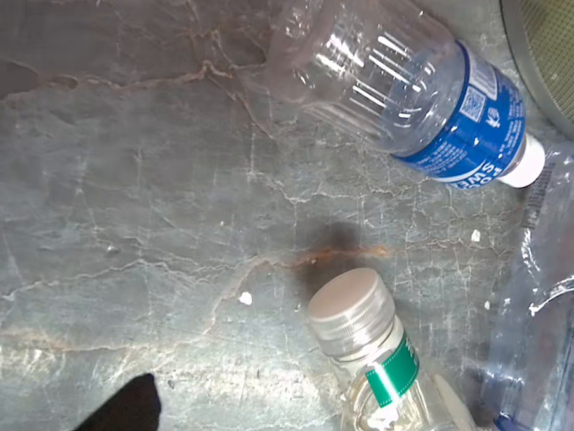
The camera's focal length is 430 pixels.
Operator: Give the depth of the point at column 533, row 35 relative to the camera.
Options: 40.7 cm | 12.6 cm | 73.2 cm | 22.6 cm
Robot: 22.6 cm
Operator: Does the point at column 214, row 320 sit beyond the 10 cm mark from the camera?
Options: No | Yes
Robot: Yes
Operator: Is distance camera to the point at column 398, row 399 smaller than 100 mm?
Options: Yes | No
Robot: No
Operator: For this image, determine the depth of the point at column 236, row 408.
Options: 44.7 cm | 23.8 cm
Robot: 23.8 cm
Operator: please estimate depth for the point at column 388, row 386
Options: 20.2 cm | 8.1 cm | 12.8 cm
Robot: 20.2 cm
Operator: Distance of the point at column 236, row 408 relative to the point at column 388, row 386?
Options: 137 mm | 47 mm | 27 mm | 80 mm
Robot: 80 mm
